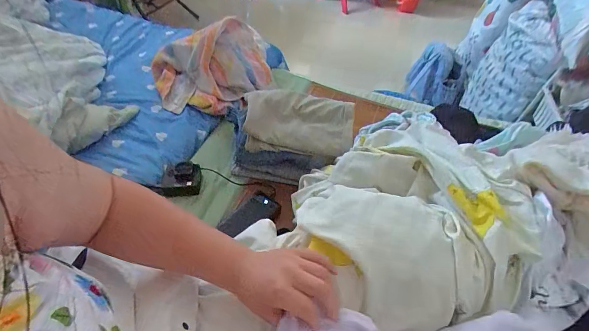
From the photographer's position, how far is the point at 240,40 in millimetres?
1020

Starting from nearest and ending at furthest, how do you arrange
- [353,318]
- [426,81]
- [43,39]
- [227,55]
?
1. [353,318]
2. [227,55]
3. [43,39]
4. [426,81]

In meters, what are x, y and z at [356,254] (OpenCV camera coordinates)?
(0.076, 0.109, 0.413)

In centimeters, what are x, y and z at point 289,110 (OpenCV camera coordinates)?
(-1.1, -13.1, 81.1)

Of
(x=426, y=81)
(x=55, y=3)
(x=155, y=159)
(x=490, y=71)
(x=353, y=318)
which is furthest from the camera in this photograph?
(x=426, y=81)

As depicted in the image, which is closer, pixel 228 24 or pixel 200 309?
pixel 200 309

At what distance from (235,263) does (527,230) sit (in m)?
0.409

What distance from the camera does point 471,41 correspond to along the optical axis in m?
2.070

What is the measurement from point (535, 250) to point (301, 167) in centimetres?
46.2

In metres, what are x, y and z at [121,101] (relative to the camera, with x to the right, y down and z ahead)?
(-0.502, -0.185, 0.979)

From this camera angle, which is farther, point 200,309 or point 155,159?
point 155,159

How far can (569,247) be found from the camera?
0.586m

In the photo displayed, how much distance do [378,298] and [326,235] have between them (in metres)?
0.098

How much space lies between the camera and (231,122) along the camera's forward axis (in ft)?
2.954

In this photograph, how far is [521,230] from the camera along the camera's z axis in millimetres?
473

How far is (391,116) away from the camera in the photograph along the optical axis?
35.99 inches

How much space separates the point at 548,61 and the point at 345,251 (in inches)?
53.20

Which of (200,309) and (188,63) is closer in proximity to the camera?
(200,309)

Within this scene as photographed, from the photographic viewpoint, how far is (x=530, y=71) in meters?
1.354

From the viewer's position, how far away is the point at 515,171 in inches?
22.00

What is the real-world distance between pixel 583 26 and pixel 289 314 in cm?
140.4

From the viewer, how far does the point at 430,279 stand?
40.7cm

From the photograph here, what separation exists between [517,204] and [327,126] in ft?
1.381
